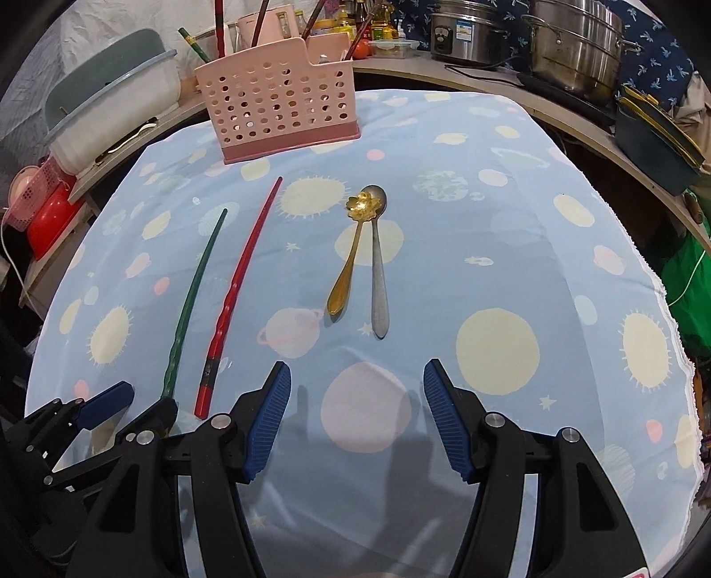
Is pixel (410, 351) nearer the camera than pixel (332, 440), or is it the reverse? Pixel (332, 440)
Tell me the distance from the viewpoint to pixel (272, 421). 9.0 cm
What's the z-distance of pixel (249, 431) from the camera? 7.3 cm
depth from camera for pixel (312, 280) 18.6 cm
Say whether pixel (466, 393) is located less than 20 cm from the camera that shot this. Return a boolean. True
